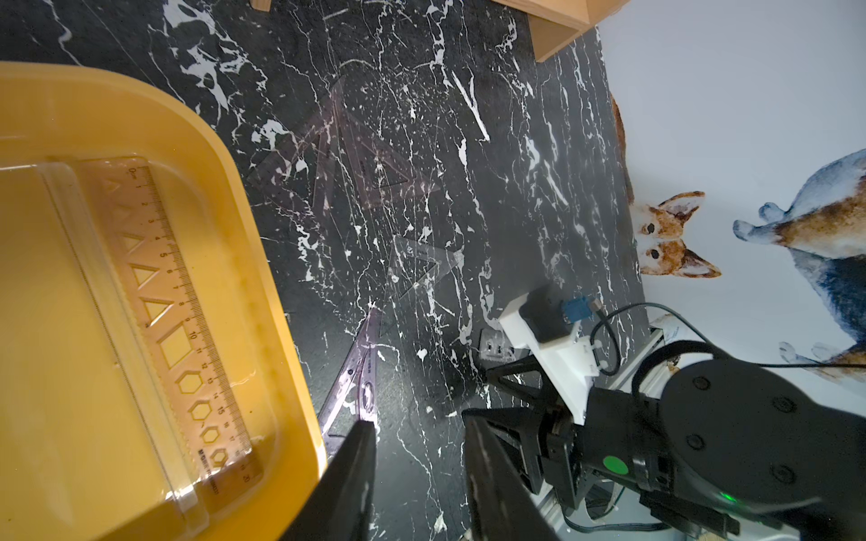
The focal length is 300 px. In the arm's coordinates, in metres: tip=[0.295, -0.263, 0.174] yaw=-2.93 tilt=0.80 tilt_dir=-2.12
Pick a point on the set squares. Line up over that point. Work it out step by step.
Set squares: at (418, 267)
Spot straight below the gripper: (298, 351)
Offset right in the image ≈ 0.108 m
Offset up in the image ≈ 0.064 m
Image right, in the arm's axes = (cos(yaw), sin(yaw)) = (cos(-2.93), sin(-2.93)) = (-0.978, -0.210)
Image up, in the arm's axes = (-sin(yaw), cos(yaw)) = (0.210, -0.978)
Move = offset right · image right + offset up · image up = 0.108 · (-0.978, -0.210) + 0.064 · (0.210, -0.978) = (-0.092, -0.085) m
New position = tip + move = (0.295, -0.263) + (-0.092, -0.085) = (0.203, -0.348) m
Distance to move = √((-0.092)² + (-0.085)²) = 0.125 m
Lined up before the move (within 0.02 m)? 0.125 ≥ 0.02, so no
